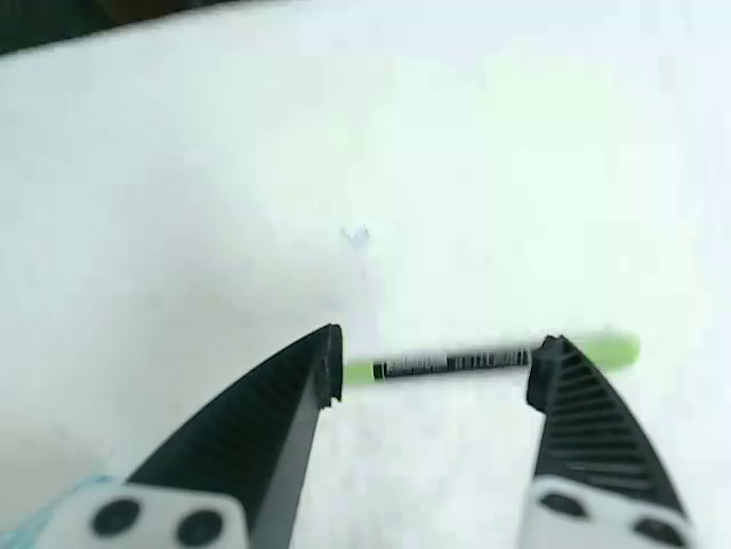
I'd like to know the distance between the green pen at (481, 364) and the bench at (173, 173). 20.7 cm
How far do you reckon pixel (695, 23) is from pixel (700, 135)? 6.5 cm
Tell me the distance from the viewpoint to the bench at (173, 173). 30.5 cm
